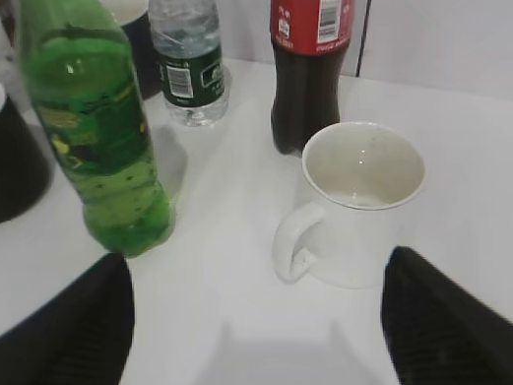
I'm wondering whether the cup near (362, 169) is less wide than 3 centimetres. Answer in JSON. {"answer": false}
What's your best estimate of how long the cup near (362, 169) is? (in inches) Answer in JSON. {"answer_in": 4.2}
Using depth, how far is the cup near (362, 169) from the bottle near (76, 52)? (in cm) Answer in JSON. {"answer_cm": 19.4}
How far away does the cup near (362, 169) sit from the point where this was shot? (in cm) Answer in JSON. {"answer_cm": 33.3}
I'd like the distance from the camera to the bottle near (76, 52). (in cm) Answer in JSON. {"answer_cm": 23.0}
